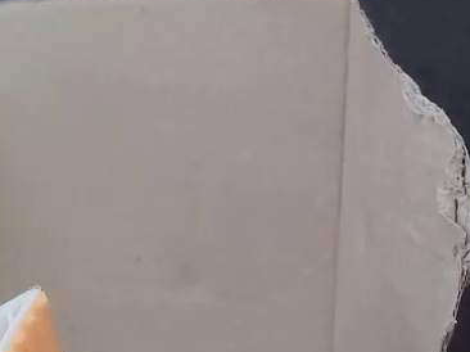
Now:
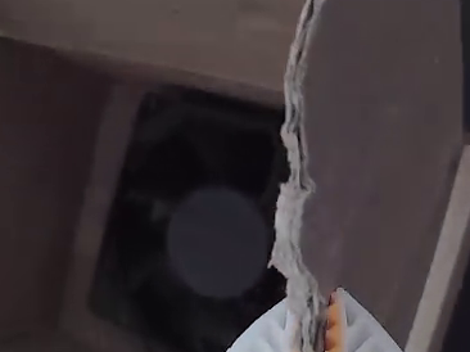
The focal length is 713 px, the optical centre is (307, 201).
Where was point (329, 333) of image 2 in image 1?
out of view
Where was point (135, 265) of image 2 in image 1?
out of view
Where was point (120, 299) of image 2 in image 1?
out of view
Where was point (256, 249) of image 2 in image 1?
out of view
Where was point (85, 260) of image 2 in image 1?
out of view
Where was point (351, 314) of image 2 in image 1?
out of view
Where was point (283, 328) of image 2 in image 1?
out of view
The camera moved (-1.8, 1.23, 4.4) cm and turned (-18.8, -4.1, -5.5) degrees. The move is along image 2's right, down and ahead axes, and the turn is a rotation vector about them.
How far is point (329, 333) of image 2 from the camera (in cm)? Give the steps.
Match in image 1: out of view, so can't triangulate
Estimated depth ≈ 12.7 cm
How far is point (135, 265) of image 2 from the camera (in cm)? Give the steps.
Match in image 1: out of view, so can't triangulate
Estimated depth ≈ 26.9 cm
